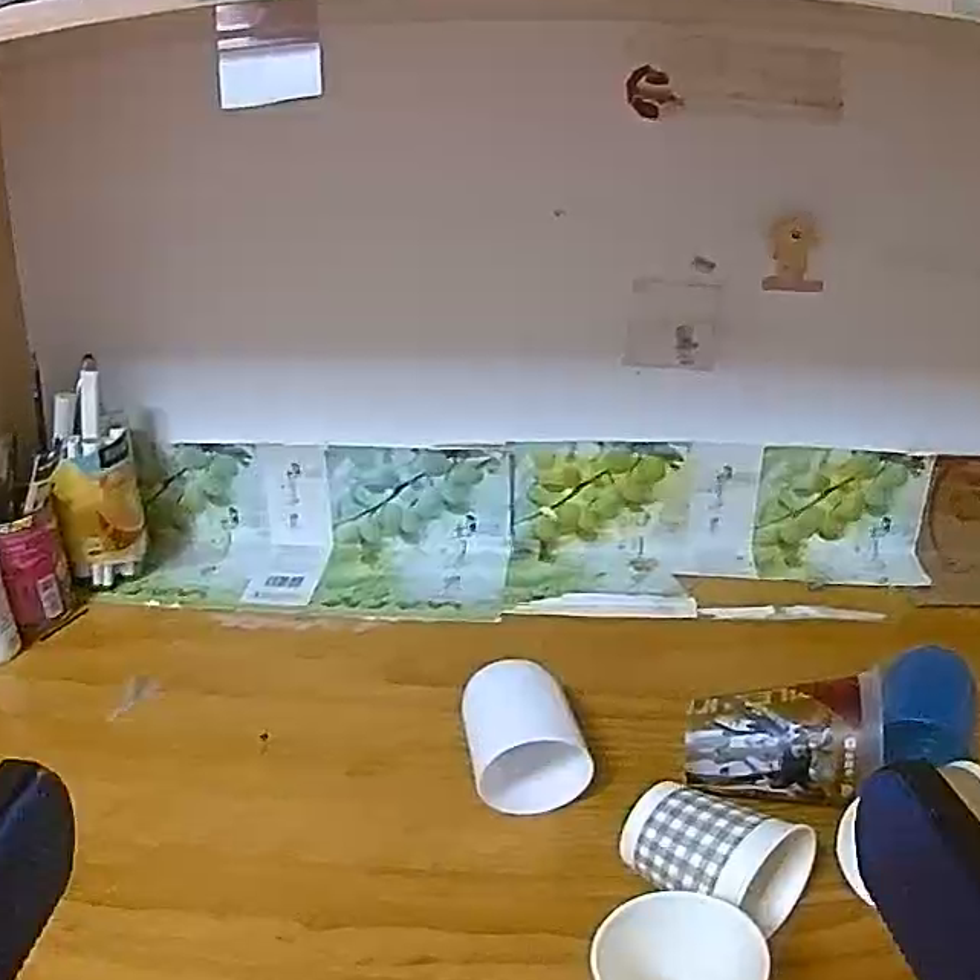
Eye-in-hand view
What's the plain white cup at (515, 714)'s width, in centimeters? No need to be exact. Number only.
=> 6
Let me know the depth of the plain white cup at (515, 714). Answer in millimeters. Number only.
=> 530
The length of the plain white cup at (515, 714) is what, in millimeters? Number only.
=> 95
